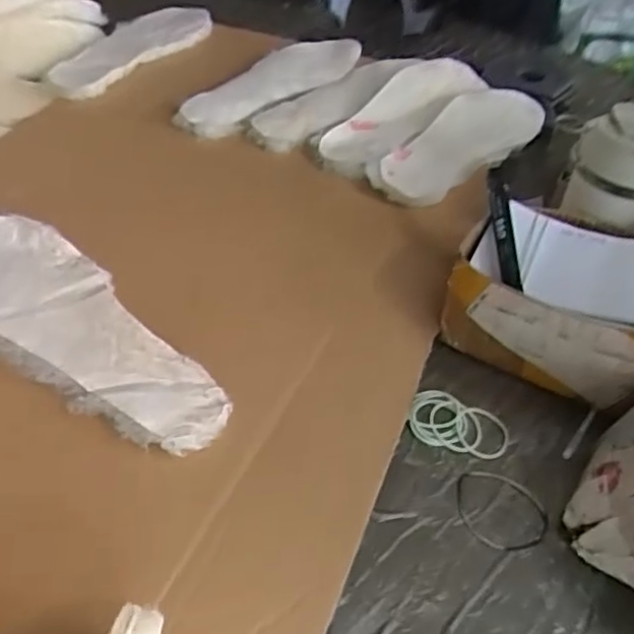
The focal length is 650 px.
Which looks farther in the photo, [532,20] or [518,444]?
[532,20]

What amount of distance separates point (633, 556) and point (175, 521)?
276 millimetres

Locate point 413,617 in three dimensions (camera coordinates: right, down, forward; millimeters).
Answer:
(57, 178, 385)

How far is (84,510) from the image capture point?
0.406m

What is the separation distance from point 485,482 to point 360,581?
119 mm

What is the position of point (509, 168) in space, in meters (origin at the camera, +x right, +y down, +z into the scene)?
(0.234, -0.181, 0.792)

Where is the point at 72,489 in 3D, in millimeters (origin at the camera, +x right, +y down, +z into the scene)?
(-156, 110, 415)

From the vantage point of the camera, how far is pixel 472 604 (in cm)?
39.1

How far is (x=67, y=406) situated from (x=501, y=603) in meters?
0.309

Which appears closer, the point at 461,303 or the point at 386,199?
the point at 461,303

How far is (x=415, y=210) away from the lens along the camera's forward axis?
25.66 inches

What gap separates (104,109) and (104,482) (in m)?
0.496

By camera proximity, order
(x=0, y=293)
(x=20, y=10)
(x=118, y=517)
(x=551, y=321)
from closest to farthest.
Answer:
(x=118, y=517), (x=551, y=321), (x=0, y=293), (x=20, y=10)

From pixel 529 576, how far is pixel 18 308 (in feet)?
1.348

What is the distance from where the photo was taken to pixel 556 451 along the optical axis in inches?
18.80

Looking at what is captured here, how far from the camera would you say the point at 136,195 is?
673 millimetres

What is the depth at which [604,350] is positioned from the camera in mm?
455

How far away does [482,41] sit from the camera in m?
1.012

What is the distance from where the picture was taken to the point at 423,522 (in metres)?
0.432

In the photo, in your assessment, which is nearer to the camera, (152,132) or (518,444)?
(518,444)

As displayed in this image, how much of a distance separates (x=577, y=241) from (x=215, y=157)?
387mm

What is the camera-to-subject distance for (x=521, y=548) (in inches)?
16.56

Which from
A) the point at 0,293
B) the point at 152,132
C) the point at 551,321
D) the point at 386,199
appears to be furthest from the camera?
the point at 152,132
